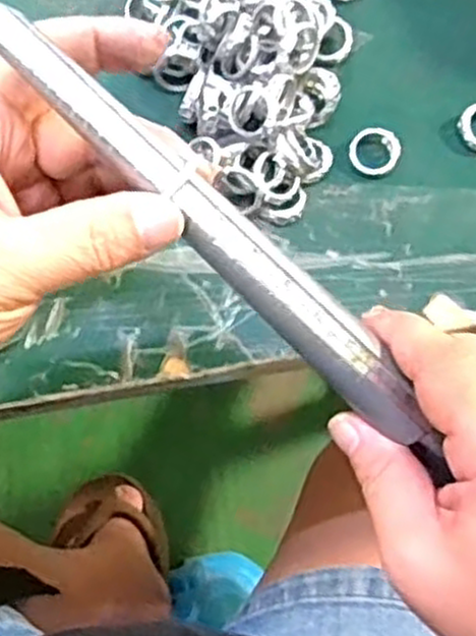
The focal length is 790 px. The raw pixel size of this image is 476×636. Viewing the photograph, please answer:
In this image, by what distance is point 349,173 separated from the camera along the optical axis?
0.34 metres

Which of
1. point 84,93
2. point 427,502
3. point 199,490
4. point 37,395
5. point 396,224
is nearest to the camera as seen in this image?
point 84,93

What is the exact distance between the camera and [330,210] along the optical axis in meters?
0.33

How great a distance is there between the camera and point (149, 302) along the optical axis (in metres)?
0.32

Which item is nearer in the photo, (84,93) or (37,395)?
(84,93)

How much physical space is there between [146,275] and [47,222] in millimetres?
103

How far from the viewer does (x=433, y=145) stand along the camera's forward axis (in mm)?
347

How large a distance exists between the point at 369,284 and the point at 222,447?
0.70 metres

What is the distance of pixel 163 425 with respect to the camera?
1.01m

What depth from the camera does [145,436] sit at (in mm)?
1010

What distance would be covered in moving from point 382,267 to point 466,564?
5.22 inches

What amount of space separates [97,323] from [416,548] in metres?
0.15

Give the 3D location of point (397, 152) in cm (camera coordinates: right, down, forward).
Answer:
(6.8, -7.1, 34.0)

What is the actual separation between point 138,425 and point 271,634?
57.0 centimetres

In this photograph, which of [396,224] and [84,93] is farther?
[396,224]

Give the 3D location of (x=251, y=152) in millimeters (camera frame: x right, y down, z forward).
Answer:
(6, -68, 327)

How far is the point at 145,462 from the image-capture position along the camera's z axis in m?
1.01

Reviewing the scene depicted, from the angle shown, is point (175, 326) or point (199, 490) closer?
point (175, 326)

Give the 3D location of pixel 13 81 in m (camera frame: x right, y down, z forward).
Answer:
(-0.065, -0.069, 0.229)

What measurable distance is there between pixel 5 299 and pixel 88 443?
809mm

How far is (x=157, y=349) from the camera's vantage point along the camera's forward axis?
0.31 metres

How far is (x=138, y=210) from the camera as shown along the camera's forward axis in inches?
8.79

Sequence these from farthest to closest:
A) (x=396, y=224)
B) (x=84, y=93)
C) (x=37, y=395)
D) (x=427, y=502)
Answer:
(x=396, y=224), (x=37, y=395), (x=427, y=502), (x=84, y=93)
